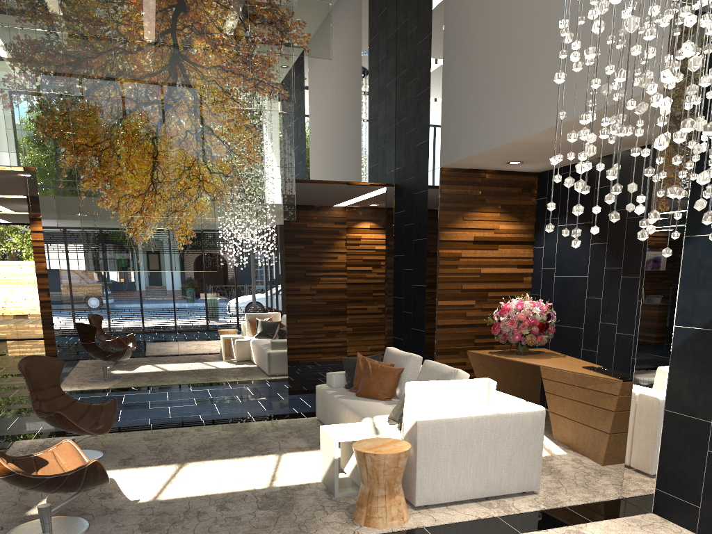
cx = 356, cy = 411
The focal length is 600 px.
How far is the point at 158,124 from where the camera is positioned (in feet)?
20.3

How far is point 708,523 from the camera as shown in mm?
3749

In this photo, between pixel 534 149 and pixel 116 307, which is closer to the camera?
pixel 534 149

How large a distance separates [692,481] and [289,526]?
2620 mm

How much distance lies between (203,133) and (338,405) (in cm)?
325

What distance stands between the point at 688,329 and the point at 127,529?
383cm

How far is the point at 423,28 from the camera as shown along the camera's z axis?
6933 mm

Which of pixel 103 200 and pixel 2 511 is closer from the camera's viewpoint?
pixel 2 511

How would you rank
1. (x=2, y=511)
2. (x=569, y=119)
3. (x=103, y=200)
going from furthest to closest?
(x=103, y=200)
(x=569, y=119)
(x=2, y=511)

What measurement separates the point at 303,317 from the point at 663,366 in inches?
306

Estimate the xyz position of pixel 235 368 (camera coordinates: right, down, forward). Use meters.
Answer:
(-1.59, -0.56, 7.91)

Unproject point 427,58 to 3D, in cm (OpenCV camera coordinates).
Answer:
(83, -404, 687)

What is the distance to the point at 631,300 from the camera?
5926 mm

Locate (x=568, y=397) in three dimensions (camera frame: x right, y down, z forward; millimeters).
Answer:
(2005, -129, 5658)

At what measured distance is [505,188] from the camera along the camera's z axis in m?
7.09

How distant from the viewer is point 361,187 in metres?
8.39

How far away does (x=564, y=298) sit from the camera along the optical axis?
689 centimetres

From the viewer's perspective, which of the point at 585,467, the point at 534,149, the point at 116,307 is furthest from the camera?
the point at 116,307

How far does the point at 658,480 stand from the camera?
4.11 m

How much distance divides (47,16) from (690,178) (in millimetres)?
5972

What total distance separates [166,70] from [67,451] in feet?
14.0

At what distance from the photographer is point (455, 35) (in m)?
6.26
